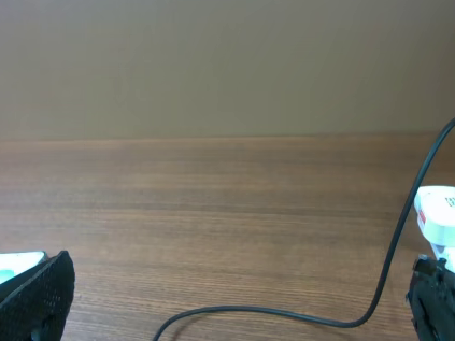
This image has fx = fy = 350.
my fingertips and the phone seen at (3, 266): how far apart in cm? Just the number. 38.7
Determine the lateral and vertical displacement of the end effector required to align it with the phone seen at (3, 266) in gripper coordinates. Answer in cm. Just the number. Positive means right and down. (-25.7, 19.9)
